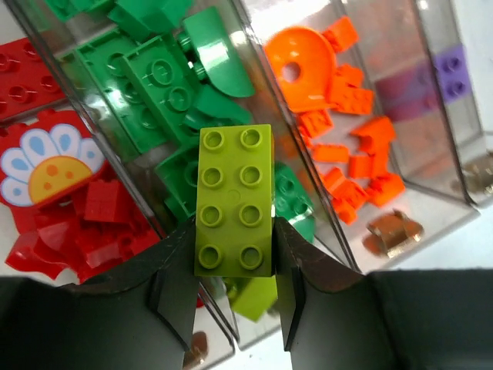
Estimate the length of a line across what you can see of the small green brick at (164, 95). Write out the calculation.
Real span ≈ 3.0 cm
Edge pixels: (148, 106), (195, 77)
Span in pixels = √((195 − 148)² + (106 − 77)²) = 55 px
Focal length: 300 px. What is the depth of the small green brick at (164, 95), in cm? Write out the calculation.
Distance from the camera = focal length × real span / span in pixels = 300 × 3.0 / 55 = 16.4 cm
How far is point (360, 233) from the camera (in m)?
0.213
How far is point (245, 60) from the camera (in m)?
0.150
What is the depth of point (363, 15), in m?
0.190
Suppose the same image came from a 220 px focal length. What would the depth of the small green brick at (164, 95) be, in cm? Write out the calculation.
Distance from the camera = focal length × real span / span in pixels = 220 × 3.0 / 55 = 12.0 cm
